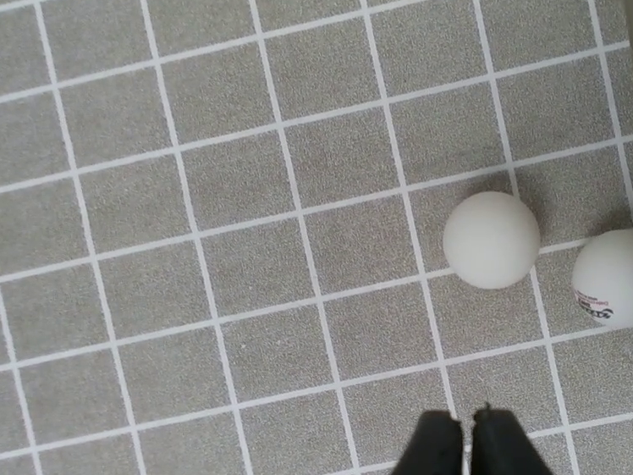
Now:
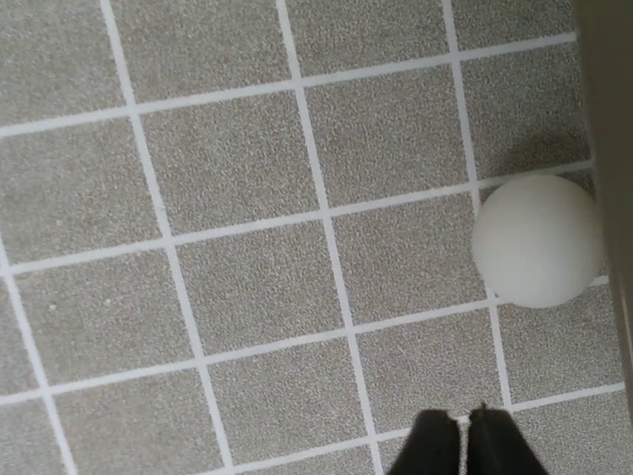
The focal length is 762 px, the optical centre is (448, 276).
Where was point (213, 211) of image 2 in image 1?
[347, 277]
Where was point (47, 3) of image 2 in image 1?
[250, 149]
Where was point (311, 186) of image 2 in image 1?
[413, 258]
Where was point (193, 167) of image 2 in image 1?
[335, 247]
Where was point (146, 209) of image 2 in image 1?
[304, 277]
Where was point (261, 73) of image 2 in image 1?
[380, 183]
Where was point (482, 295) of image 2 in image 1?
[540, 336]
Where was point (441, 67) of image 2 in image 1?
[501, 171]
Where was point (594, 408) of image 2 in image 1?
out of view
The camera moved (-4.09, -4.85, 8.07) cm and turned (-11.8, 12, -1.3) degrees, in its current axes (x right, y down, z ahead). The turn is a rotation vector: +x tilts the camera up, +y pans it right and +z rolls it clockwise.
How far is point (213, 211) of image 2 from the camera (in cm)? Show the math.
Same point in image 1: (347, 277)
Lens distortion: small
With the camera's turn undone = (347, 277) rotated by (11.8, -12, 1.3) degrees = (174, 109)
Disparity in y = 109 − 211 = -102 px
Pixels from centre = 109 − 276 = -167 px
Depth = (focal length × move down − pixels from centre × move ahead) / disparity = (762 × (-4.85) − (-167) × 8.07) / (-102) = (-3695.7 − (-1347.69)) / (-102) = -2348.01 / (-102) = 23.0 cm
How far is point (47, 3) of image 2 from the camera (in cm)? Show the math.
Same point in image 1: (250, 149)
Lens distortion: small
With the camera's turn undone = (250, 149) rotated by (11.8, -12, 1.3) degrees = (53, -47)
Disparity in y = -47 − 3 = -50 px
Pixels from centre = -47 − 276 = -323 px
Depth = (focal length × move down − pixels from centre × move ahead) / disparity = (762 × (-4.85) − (-323) × 8.07) / (-50) = (-3695.7 − (-2606.61)) / (-50) = -1089.09 / (-50) = 21.8 cm
